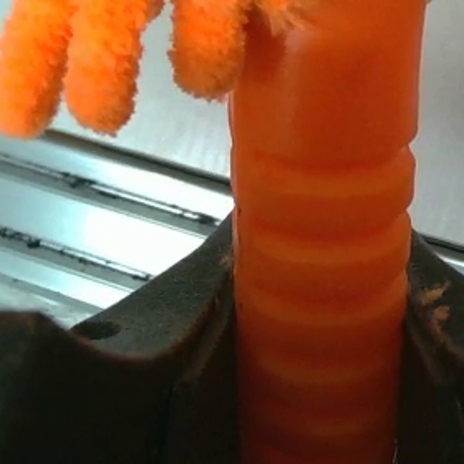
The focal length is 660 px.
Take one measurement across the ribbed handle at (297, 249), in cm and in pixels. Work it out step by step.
Physical size ≈ 2.2 cm
Edges: (235, 245), (407, 256)
Size in pixels = √((407 - 235)² + (256 - 245)²) = 172 px
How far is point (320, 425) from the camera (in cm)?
8.8
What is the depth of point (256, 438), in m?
0.092
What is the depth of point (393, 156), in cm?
8.1
